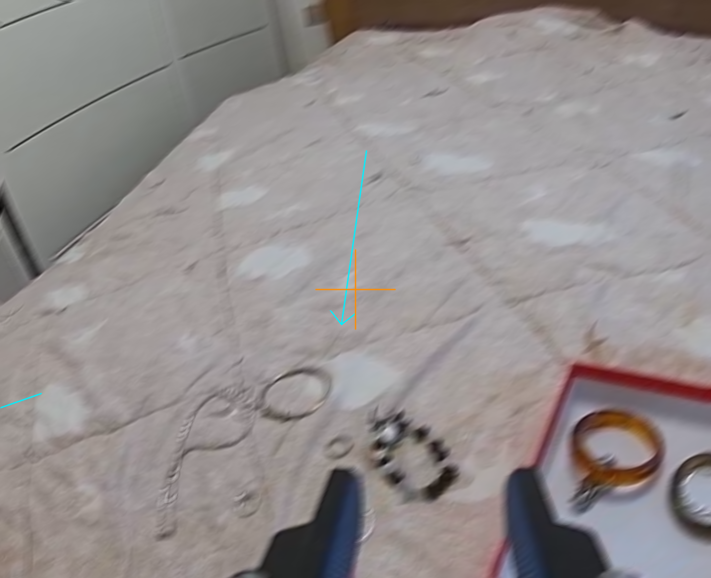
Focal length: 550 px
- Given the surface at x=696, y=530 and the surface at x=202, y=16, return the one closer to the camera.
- the surface at x=696, y=530
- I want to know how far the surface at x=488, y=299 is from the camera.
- 54.6 cm
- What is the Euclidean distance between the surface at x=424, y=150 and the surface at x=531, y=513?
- 88.2 cm
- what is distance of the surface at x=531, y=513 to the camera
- 9.3 cm
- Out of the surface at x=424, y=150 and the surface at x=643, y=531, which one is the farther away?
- the surface at x=424, y=150
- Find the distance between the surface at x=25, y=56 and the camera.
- 106.0 cm
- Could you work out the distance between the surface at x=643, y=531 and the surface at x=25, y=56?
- 146.6 cm
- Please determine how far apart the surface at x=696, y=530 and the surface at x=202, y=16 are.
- 188.6 cm
